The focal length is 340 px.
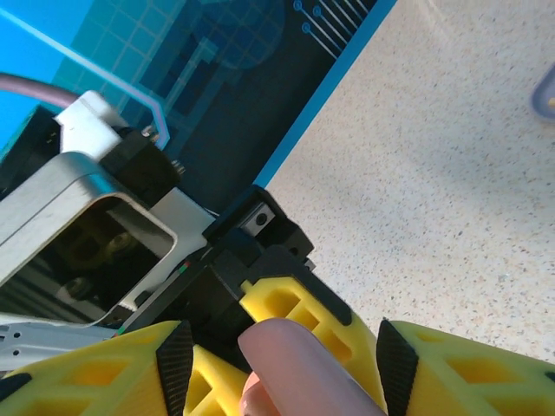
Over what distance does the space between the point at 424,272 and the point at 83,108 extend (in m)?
0.37

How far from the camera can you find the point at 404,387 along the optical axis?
2.91 inches

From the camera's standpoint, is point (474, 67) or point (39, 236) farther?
point (474, 67)

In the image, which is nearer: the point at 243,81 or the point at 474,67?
the point at 474,67

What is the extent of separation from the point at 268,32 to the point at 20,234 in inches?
26.26

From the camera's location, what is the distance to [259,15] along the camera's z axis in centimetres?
62.9

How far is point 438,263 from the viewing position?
375 mm

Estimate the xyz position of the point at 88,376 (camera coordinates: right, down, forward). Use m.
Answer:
(-0.040, 0.034, 0.070)

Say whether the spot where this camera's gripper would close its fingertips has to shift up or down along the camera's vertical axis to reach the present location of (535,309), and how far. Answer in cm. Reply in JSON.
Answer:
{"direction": "down", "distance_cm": 5.2}

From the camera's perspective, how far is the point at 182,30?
0.59 meters

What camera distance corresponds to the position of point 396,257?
0.42 metres

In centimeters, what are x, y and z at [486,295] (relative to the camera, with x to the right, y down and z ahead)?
(20.1, 8.2, 32.6)

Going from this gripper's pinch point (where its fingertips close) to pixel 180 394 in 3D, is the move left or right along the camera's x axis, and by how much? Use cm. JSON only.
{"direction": "left", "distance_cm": 2.6}

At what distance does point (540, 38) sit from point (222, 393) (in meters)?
0.50

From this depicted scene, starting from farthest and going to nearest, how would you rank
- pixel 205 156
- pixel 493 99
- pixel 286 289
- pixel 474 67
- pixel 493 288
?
pixel 205 156
pixel 474 67
pixel 493 99
pixel 493 288
pixel 286 289

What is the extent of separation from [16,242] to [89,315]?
36 mm

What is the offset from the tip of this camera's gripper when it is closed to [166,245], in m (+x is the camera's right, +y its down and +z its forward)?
(-0.039, -0.023, 0.019)

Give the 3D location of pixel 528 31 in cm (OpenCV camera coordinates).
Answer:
(30.3, -21.8, 40.8)

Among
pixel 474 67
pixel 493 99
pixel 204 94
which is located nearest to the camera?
pixel 493 99

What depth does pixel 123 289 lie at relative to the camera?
11.1 cm

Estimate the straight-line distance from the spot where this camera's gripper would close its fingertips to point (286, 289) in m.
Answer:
0.03

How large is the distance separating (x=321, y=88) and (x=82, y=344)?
2.042 ft

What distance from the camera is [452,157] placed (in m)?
0.42

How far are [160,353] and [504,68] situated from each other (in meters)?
0.50

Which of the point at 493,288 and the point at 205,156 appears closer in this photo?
the point at 493,288

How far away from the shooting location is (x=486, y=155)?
384 mm

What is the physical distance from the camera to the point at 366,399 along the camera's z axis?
0.251ft
